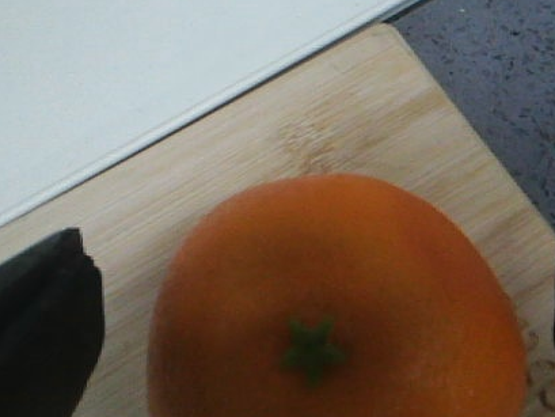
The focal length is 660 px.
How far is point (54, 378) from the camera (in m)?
0.087
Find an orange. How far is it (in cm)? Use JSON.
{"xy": [338, 340], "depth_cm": 11.5}
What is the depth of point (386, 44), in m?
0.203
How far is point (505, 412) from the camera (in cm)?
12.0
